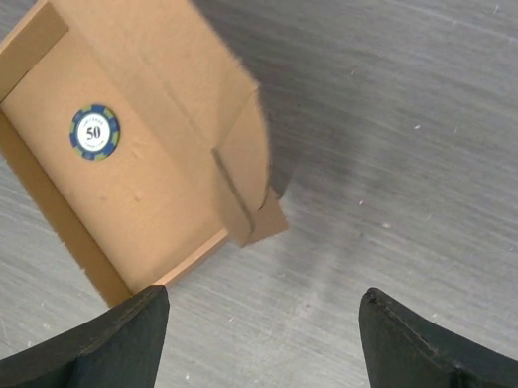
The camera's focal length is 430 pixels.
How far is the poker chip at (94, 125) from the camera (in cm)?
30.7
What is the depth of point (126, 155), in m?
0.310
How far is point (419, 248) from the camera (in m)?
0.272
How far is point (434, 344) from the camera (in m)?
0.091
